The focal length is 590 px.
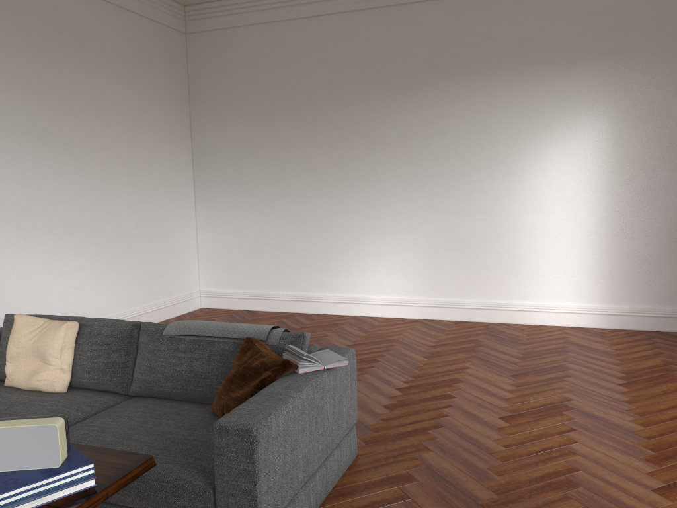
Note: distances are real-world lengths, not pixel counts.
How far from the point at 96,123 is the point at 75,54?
696 millimetres

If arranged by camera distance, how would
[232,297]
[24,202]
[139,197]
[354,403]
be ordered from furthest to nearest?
[232,297] → [139,197] → [24,202] → [354,403]

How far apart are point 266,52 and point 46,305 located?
157 inches

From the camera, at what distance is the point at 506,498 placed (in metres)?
2.93

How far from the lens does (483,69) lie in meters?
6.48

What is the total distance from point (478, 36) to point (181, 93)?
380cm

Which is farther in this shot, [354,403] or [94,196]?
[94,196]

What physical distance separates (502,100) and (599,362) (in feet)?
9.86

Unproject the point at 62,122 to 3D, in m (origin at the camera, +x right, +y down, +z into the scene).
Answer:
(-2.74, -1.43, 5.81)

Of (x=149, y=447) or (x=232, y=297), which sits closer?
(x=149, y=447)

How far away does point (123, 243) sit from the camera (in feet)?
21.9

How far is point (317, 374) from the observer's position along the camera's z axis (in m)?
2.91

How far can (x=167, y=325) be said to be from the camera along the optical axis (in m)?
3.52

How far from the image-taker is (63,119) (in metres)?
5.82

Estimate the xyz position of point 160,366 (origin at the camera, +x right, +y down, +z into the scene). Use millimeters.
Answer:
(-1034, 582, 3413)

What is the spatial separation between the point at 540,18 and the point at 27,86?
518cm

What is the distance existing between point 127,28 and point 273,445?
5880 mm

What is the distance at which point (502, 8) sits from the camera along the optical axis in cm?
634

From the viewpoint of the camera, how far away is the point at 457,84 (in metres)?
6.60

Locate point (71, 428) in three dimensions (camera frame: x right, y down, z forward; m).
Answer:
(-1.35, 0.82, 2.98)

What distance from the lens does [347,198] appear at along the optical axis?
7.22 metres

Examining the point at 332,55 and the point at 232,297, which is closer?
the point at 332,55

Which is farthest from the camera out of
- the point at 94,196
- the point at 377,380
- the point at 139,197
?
the point at 139,197
